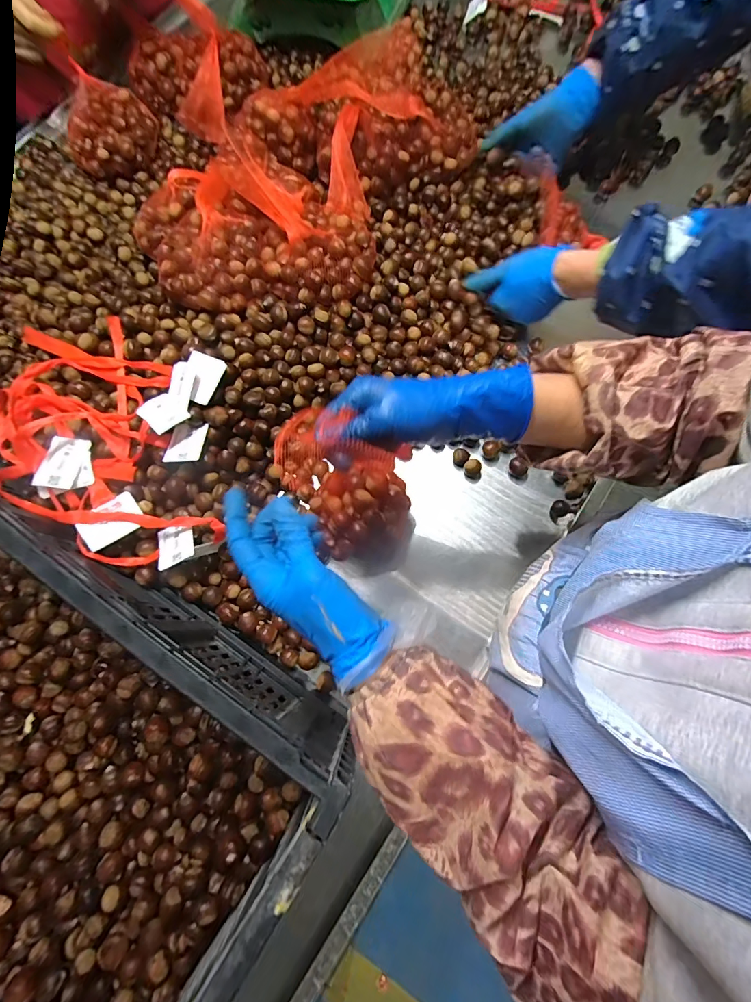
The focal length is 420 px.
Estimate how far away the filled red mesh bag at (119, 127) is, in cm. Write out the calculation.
Edge pixels: (71, 62), (146, 167)
Physical size ≈ 19.8 cm
Size in pixels = √((146 - 71)² + (167 - 62)²) = 129 px
Distance = focal length · physical size / size in pixels = 420 · 19.8 / 129 = 64.5 cm
